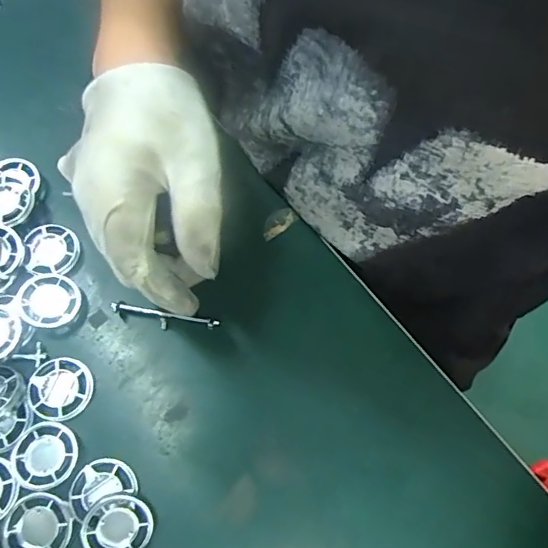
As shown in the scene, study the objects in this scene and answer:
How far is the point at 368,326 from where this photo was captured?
35.0 centimetres

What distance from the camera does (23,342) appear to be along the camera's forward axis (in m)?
0.327

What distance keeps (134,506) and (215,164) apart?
0.666 ft

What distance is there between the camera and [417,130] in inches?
9.42

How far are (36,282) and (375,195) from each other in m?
0.228

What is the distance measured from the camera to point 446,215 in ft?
0.902

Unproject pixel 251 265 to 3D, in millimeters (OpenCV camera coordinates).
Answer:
(-16, -6, 360)

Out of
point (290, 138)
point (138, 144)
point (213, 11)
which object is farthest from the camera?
point (290, 138)

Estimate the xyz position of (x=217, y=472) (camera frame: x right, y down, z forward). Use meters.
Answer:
(-0.035, 0.124, 0.311)

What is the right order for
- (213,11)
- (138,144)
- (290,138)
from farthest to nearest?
(290,138) → (213,11) → (138,144)

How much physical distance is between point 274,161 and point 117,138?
13.3cm

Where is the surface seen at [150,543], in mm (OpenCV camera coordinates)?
(-72, 157, 290)

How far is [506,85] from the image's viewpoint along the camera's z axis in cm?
19.6

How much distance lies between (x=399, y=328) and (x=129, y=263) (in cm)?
19.5

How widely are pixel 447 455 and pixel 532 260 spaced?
13.5cm

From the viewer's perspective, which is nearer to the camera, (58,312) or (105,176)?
(105,176)

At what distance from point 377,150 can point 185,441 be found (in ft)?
0.687

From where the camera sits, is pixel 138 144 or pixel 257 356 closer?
pixel 138 144

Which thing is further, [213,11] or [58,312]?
[58,312]

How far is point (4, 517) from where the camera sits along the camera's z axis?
0.291 meters

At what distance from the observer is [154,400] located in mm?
323

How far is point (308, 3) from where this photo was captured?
9.01 inches

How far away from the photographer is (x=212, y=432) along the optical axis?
0.318 m
